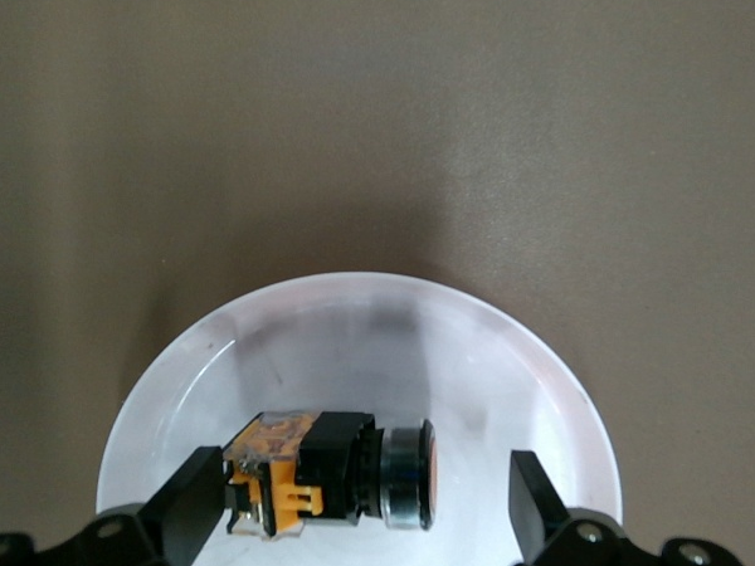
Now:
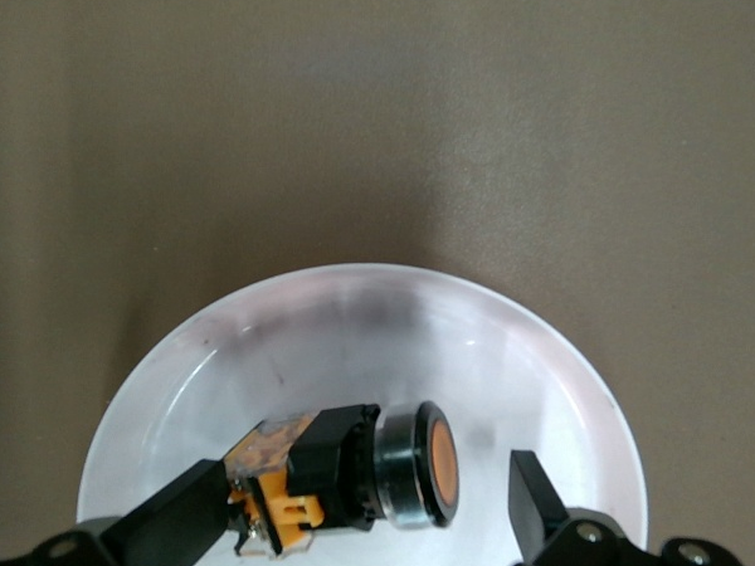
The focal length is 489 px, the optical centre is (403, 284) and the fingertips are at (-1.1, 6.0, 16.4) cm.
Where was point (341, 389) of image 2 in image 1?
[335, 389]
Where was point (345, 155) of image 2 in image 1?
[335, 171]
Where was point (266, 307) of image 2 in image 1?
[267, 312]
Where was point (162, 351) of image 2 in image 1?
[171, 354]
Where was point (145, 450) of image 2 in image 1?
[157, 444]
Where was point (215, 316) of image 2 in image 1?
[220, 321]
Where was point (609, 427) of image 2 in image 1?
[585, 422]
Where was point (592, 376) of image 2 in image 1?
[566, 375]
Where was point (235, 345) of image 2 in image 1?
[238, 348]
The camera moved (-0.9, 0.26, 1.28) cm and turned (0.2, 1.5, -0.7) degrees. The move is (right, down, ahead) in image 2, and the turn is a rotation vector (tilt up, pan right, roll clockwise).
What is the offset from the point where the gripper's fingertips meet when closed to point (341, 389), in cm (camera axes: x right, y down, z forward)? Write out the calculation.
Match in image 1: (335, 389)
Lens distortion: small
Without the rotation = (335, 389) rotated by (-0.2, -1.5, 0.7) degrees = (321, 390)
Shift in x = 321 - 341 = -20 px
Pixels from centre = 321 - 403 = -82 px
Depth = (focal length * move right - pixels from centre * move ahead) / shift = (489 * (-0.9) - (-82) * 1.28) / (-20) = (-440.1 - (-104.96)) / (-20) = -335.14 / (-20) = 16.8 cm
Right of the camera = (x - centre x) * depth / focal length = (341 - 403) * 16.8 / 489 = -2.1 cm
Down from the camera = (y - centre y) * depth / focal length = (389 - 284) * 16.8 / 489 = 3.6 cm
From the fingertips = (right, down, depth) - fingertips = (-2.1, 3.6, 16.8) - (-1.1, 6.0, 16.4) = (-1.0, -2.4, 0.4) cm
Would closing now pinch that exact spot? no
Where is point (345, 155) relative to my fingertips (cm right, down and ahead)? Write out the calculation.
Match in image 1: (335, 171)
Lens distortion: small
Without the rotation = (335, 171) rotated by (-0.2, -1.5, 0.7) degrees = (323, 171)
Shift in x = 323 - 345 = -22 px
Pixels from centre = 323 - 403 = -80 px
Depth = (focal length * move right - pixels from centre * move ahead) / shift = (489 * (-0.9) - (-80) * 1.28) / (-22) = (-440.1 - (-102.4)) / (-22) = -337.7 / (-22) = 15.3 cm
Right of the camera = (x - centre x) * depth / focal length = (345 - 403) * 15.3 / 489 = -1.8 cm
Down from the camera = (y - centre y) * depth / focal length = (155 - 284) * 15.3 / 489 = -4.0 cm
From the fingertips = (right, down, depth) - fingertips = (-1.8, -4.0, 15.3) - (-1.1, 6.0, 16.4) = (-0.7, -10.0, -1.1) cm
Would closing now pinch that exact spot? no
